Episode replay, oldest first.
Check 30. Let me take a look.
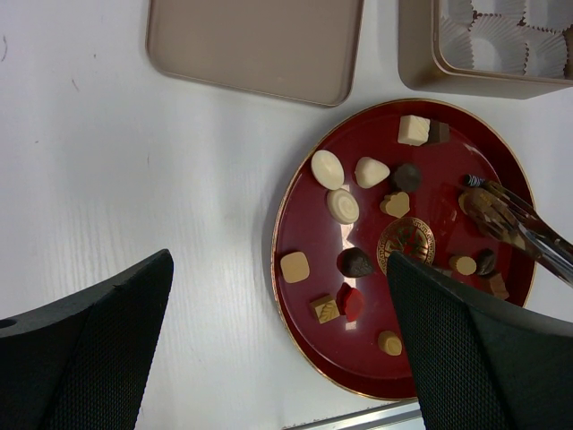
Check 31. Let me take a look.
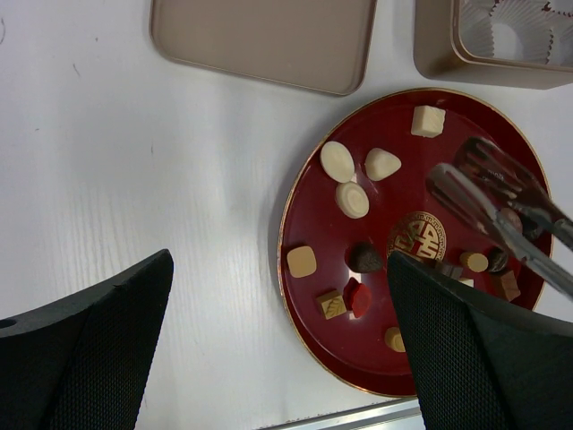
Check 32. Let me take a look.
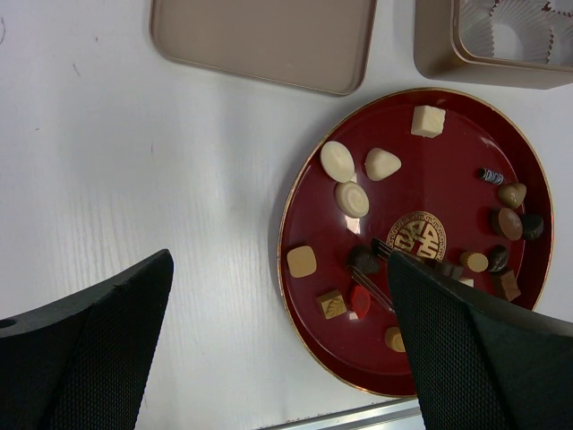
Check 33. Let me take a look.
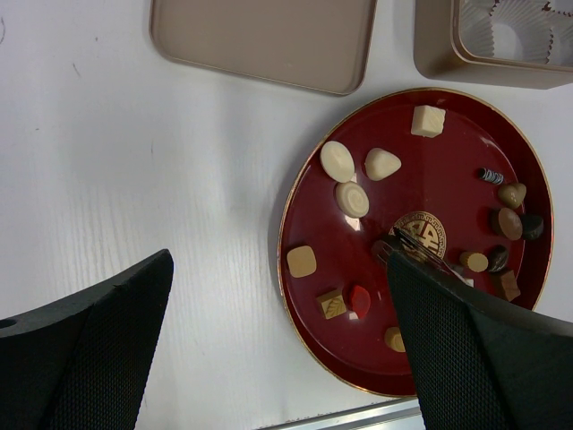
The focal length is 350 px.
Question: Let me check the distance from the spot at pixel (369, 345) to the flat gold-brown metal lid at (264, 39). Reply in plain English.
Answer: Straight line: 12.1 inches.

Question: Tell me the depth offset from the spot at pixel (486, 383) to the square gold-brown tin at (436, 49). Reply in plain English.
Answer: Close to 9.0 inches.

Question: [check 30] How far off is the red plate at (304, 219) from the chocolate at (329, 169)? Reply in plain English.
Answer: Close to 2.1 inches.

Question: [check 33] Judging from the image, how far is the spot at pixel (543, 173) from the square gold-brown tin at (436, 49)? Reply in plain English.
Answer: Best guess: 6.8 inches.

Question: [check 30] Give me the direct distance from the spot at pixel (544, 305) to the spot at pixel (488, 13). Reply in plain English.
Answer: Estimated: 13.5 inches.

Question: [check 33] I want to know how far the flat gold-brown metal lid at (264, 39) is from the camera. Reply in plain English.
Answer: Looks like 11.8 inches.

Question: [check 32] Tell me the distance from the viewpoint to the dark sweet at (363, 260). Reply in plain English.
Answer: Maybe 12.9 inches.

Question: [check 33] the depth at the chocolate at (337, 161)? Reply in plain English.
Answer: 12.2 inches from the camera.

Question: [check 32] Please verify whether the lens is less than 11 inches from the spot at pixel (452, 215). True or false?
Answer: false

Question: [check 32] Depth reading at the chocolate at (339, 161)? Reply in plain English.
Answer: 12.2 inches.

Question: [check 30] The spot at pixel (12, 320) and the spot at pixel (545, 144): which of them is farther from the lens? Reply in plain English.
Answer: The spot at pixel (545, 144) is farther.

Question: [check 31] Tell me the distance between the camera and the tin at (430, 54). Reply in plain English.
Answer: Roughly 12.4 inches from the viewpoint.

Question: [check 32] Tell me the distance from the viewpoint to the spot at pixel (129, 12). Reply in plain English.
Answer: Roughly 10.8 inches from the viewpoint.

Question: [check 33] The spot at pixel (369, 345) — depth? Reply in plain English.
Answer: 14.1 inches, roughly.

